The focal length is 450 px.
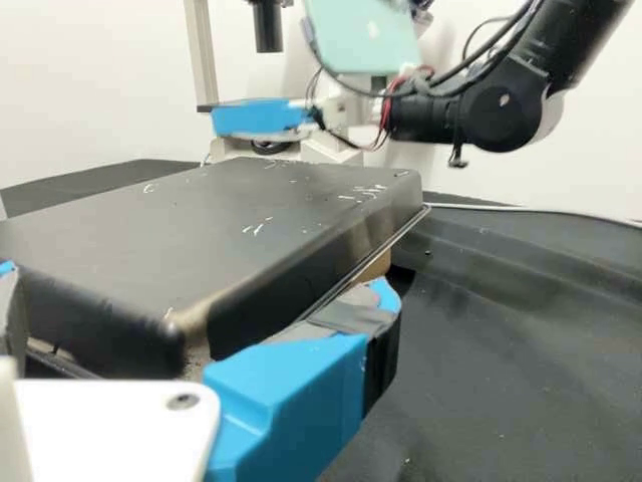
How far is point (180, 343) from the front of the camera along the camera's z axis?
20.3 cm

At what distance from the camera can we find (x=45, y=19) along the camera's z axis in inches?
41.33

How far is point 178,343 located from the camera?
20.3cm
